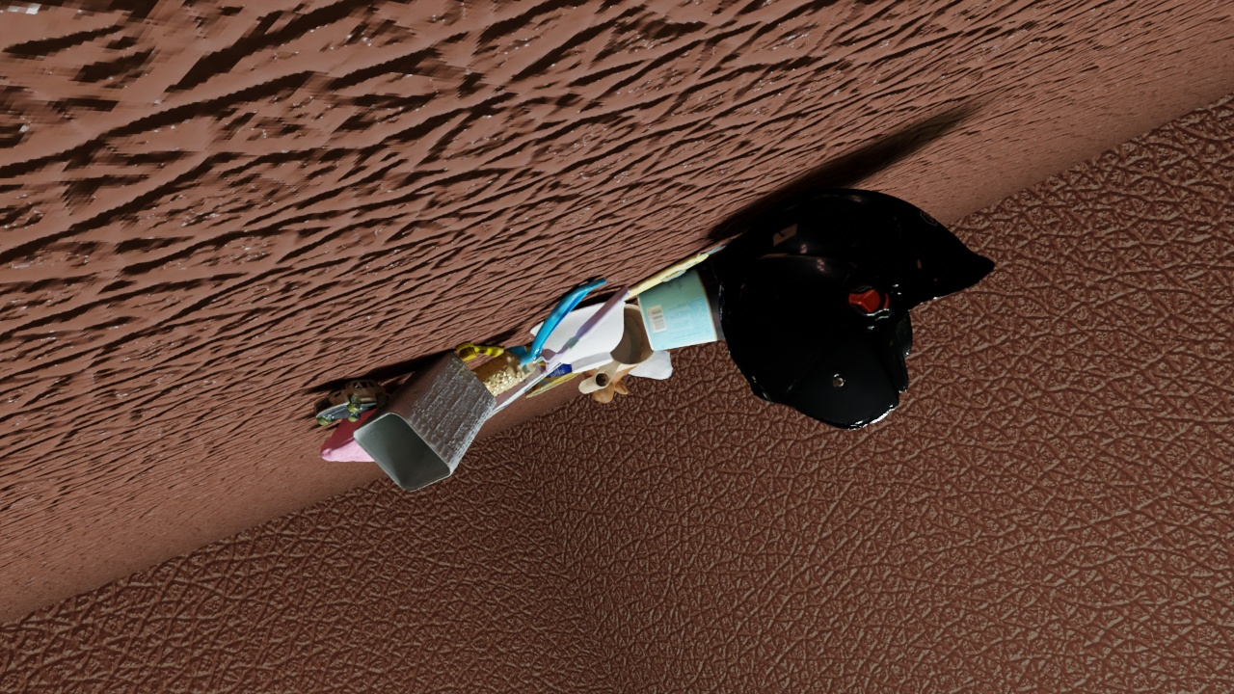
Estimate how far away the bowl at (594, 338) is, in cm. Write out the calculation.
Edges: (547, 337), (621, 337)
Physical size: about 8.7 cm
Size in the image = 621 - 547 = 74 px
Focal length: about 880 px
Depth = focal length * physical size / size in the image = 880 * 8.7 / 74 = 103.5 cm
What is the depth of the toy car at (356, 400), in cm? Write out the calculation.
Edges: (318, 424), (383, 385)
Physical size: about 7.3 cm
Size in the image = sqrt((383 - 318)^2 + (424 - 385)^2) = 76 px
Depth = focal length * physical size / size in the image = 880 * 7.3 / 76 = 84.5 cm
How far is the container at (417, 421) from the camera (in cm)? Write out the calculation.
Edges: (382, 470), (477, 377)
Physical size: about 14.0 cm
Size in the image = sqrt((477 - 382)^2 + (470 - 377)^2) = 133 px
Depth = focal length * physical size / size in the image = 880 * 14.0 / 133 = 92.6 cm
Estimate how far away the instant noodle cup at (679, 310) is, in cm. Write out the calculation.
Edges: (689, 270), (716, 341)
Physical size: about 9.7 cm
Size in the image = sqrt((716 - 689)^2 + (341 - 270)^2) = 76 px
Depth = focal length * physical size / size in the image = 880 * 9.7 / 76 = 112.3 cm
